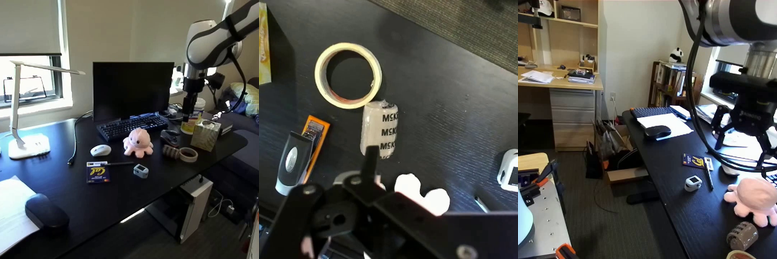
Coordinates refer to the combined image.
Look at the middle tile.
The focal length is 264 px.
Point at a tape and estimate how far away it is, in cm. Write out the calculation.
Pixel: (321, 73)
Endpoints: (323, 50), (372, 99)
Size in pixels = sqrt((372 - 323)**2 + (99 - 50)**2) = 69 px
Real size ~ 9.4 cm
Depth = focal length * real size / size in pixels = 264 * 9.4 / 69 = 36.0 cm
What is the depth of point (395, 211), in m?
0.089
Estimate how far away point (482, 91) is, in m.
0.402
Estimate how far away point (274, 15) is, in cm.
38.0
